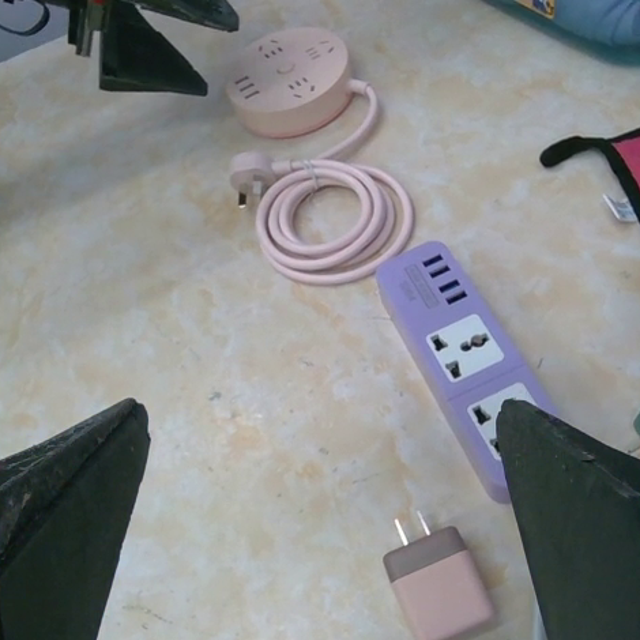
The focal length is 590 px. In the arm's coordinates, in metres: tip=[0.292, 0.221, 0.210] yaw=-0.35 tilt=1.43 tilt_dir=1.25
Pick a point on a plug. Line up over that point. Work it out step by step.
Plug: at (436, 582)
Spot straight below the gripper: (390, 550)
Error right in the image ≈ 0.021 m
Error up in the image ≈ -0.016 m
Image right, in the arm's axes = (cos(yaw), sin(yaw)) = (cos(-0.35), sin(-0.35)) = (0.939, -0.343)
Image up, in the arm's axes = (-sin(yaw), cos(yaw)) = (0.343, 0.939)
Move = error right * image right + error up * image up = 0.021 * (0.939, -0.343) + (-0.016) * (0.343, 0.939) = (0.014, -0.022) m
Goal = tip + move = (0.292, 0.221) + (0.014, -0.022) = (0.306, 0.199) m
Distance to move = sqrt(0.014^2 + (-0.022)^2) = 0.026 m
Already lined up (within 0.02 m)? 0.026 >= 0.02, so no
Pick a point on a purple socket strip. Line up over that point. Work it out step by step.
Purple socket strip: at (467, 357)
Spot straight below the gripper: (390, 550)
Error right in the image ≈ 0.047 m
Error up in the image ≈ 0.100 m
Image right, in the arm's axes = (cos(yaw), sin(yaw)) = (cos(-0.35), sin(-0.35)) = (0.939, -0.343)
Image up, in the arm's axes = (-sin(yaw), cos(yaw)) = (0.343, 0.939)
Move = error right * image right + error up * image up = 0.047 * (0.939, -0.343) + 0.100 * (0.343, 0.939) = (0.078, 0.078) m
Goal = tip + move = (0.292, 0.221) + (0.078, 0.078) = (0.370, 0.299) m
Distance to move = sqrt(0.078^2 + 0.078^2) = 0.110 m
Already lined up (within 0.02 m)? 0.110 >= 0.02, so no
